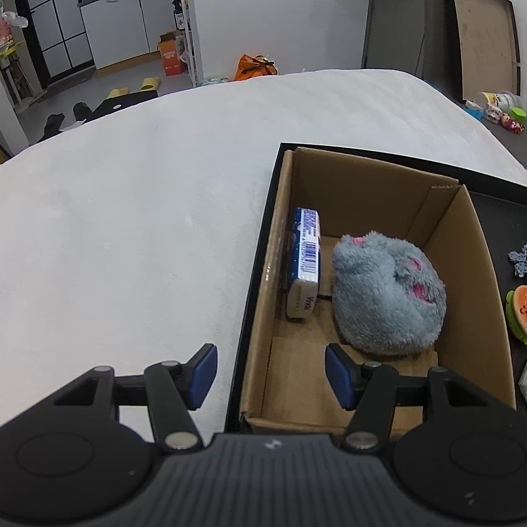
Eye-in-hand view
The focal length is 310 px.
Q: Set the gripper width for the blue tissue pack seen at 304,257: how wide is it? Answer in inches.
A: 0.7
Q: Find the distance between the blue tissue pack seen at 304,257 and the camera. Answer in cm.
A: 19.3
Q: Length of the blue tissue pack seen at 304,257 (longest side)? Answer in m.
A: 0.078
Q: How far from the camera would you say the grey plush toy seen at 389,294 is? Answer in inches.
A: 6.9
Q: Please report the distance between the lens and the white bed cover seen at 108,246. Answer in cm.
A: 28.7
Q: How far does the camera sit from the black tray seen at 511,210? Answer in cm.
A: 30.1
